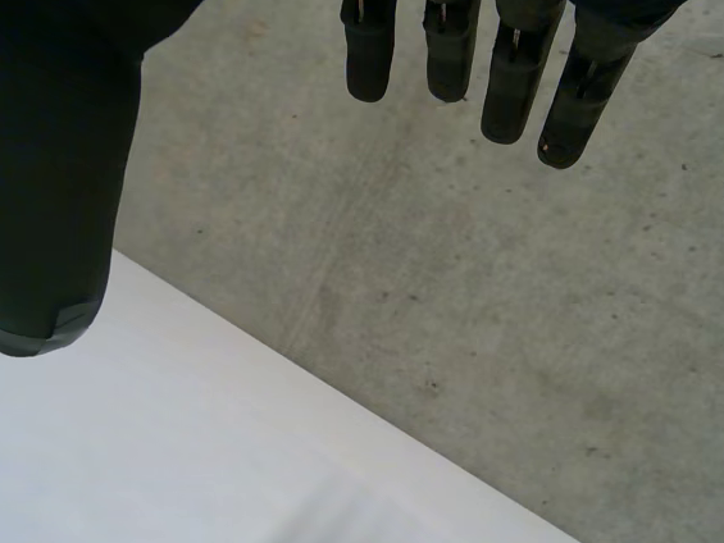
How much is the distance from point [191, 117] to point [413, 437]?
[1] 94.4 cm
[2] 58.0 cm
2
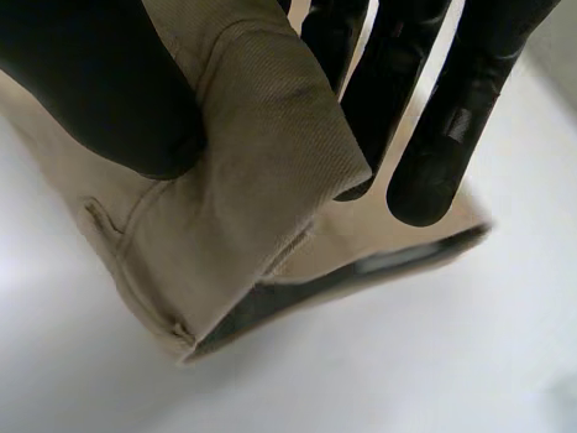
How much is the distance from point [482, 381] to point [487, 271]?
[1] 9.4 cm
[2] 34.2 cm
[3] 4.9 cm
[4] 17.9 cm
1
